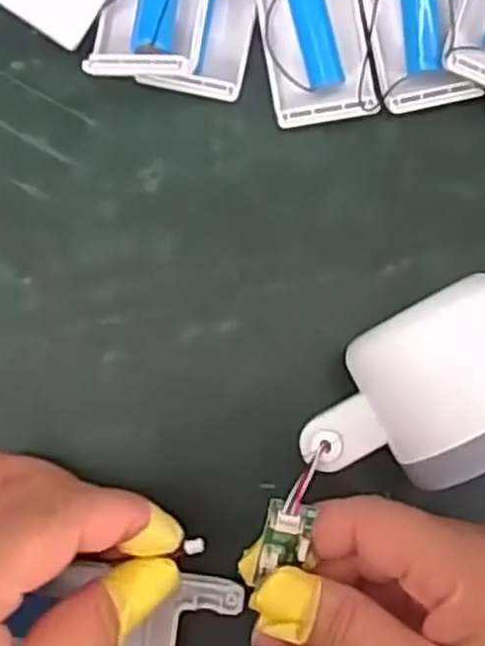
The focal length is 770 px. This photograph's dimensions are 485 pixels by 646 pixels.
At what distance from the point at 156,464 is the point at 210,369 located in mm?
39

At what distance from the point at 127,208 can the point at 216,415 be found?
85 mm

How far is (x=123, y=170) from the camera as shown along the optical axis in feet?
0.966

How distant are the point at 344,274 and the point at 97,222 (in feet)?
0.313

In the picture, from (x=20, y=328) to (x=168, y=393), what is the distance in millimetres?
59

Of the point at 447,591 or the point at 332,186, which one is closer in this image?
the point at 447,591

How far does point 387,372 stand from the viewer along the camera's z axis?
0.824ft

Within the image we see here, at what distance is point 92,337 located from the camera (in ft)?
0.949

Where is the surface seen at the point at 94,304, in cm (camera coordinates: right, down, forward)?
(-5.4, -0.7, 29.1)

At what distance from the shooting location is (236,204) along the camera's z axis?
0.295 meters

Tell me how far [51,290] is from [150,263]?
37 mm

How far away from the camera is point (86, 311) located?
0.953 feet

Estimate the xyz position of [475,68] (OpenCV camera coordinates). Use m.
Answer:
(0.088, -0.097, 0.281)

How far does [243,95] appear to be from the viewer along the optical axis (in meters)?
0.295

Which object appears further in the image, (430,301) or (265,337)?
(265,337)

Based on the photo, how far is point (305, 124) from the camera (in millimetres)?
292

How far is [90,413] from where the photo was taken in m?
0.285

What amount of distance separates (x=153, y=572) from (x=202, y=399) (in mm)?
66

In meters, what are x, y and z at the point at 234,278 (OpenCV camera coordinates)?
(-0.003, -0.017, 0.293)

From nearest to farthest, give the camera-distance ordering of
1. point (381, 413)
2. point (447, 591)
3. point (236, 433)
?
1. point (447, 591)
2. point (381, 413)
3. point (236, 433)

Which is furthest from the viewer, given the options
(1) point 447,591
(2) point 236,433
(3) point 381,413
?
(2) point 236,433

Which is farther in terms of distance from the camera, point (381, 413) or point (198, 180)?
point (198, 180)

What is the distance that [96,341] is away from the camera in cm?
28.9
